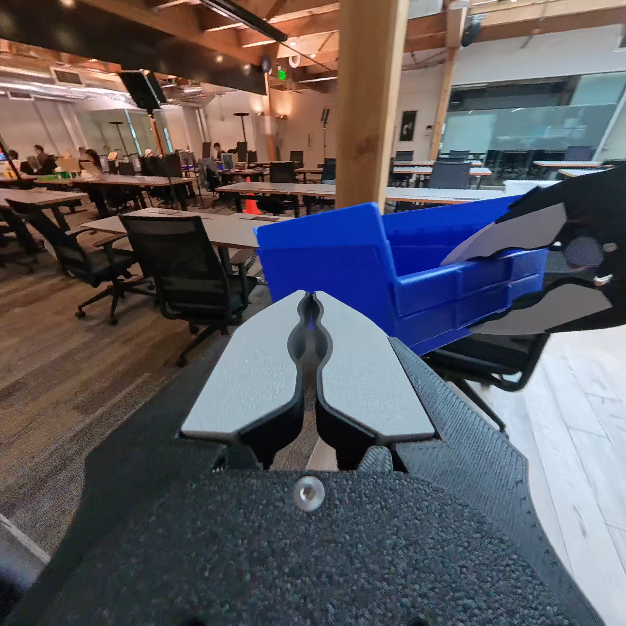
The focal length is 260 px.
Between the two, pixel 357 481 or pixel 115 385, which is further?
pixel 115 385

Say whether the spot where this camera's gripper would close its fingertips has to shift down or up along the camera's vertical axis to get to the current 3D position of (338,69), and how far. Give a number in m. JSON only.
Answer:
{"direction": "up", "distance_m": 0.813}

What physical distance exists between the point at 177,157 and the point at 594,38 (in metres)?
8.062

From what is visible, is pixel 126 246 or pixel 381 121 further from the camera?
pixel 126 246

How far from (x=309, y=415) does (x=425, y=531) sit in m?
1.512

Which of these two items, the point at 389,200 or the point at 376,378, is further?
the point at 389,200

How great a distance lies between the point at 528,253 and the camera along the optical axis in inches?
9.79

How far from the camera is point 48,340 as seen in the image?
2108 millimetres

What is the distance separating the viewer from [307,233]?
0.224 m

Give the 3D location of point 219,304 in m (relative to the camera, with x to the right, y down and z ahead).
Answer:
(-0.570, -0.053, 1.604)

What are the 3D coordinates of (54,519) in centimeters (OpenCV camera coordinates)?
(-107.1, 85.6, 109.0)

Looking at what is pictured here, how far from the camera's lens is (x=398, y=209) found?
3275mm

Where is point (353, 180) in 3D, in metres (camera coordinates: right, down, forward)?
(0.160, -0.526, 1.042)

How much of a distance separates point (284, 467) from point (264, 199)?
12.044ft

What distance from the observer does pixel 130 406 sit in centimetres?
155.8

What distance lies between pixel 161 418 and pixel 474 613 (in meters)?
0.069

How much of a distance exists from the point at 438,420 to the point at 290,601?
0.156ft

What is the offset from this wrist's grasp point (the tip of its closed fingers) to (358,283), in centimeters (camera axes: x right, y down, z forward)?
(3.5, -1.2, 5.0)

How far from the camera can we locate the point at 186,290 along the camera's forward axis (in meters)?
1.609

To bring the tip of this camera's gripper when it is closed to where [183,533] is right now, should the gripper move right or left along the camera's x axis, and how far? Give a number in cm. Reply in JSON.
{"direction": "left", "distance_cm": 2.1}

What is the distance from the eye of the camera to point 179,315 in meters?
1.679

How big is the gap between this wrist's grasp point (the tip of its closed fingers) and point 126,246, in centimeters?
449.3

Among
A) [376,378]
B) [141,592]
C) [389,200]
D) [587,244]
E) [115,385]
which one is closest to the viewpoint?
[141,592]

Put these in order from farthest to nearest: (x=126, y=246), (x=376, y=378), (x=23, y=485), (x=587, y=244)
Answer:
(x=126, y=246), (x=23, y=485), (x=587, y=244), (x=376, y=378)

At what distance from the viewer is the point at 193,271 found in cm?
151.0

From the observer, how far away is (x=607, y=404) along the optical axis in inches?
58.30

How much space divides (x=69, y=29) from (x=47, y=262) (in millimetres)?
3307
